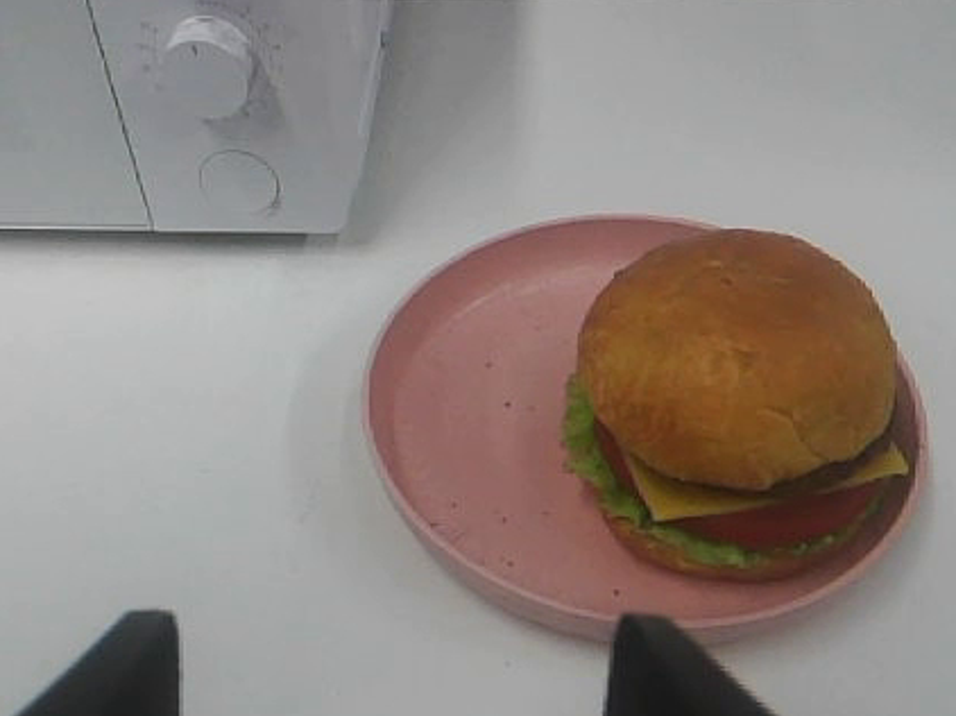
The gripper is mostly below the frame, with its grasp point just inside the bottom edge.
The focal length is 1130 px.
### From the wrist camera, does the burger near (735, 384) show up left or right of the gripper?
Easy: right.

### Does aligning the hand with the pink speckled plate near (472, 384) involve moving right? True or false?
True

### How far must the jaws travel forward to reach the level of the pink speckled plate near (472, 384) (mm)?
I'd say 333 millimetres.

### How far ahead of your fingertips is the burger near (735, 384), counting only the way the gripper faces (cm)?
Close to 21.4 centimetres.

